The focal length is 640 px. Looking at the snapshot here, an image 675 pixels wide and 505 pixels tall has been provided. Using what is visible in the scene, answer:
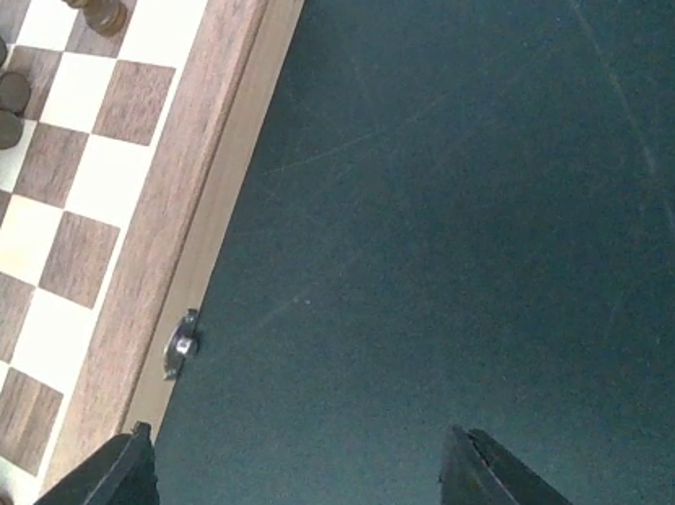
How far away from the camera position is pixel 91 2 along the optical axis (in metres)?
0.23

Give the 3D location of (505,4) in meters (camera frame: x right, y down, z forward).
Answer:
(0.054, -0.081, 0.211)

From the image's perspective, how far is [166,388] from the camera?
0.733 feet

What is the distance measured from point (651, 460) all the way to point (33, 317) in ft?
0.67

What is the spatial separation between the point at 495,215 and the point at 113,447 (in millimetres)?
145

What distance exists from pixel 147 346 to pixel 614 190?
0.498 ft

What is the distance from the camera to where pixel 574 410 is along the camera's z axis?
18.1 cm

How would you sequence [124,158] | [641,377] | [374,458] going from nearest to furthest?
[641,377] < [374,458] < [124,158]

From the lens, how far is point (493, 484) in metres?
0.07

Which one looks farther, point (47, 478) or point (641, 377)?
point (47, 478)

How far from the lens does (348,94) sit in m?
0.23

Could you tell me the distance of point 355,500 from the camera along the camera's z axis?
0.20 meters

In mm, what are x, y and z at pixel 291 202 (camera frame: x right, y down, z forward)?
(-16, -18, 225)

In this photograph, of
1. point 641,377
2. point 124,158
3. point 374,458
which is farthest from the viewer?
point 124,158

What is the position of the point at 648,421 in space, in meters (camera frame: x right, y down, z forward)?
(0.081, 0.044, 0.175)

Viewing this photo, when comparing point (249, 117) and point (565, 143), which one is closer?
point (565, 143)

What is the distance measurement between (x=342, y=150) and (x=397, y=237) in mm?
38

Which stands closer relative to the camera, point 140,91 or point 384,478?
point 384,478

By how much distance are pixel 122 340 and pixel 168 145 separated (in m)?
0.07

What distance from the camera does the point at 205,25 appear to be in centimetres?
22.3

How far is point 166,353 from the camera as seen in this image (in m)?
0.22

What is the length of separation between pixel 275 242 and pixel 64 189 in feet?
0.28

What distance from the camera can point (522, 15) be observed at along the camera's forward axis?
8.19 inches
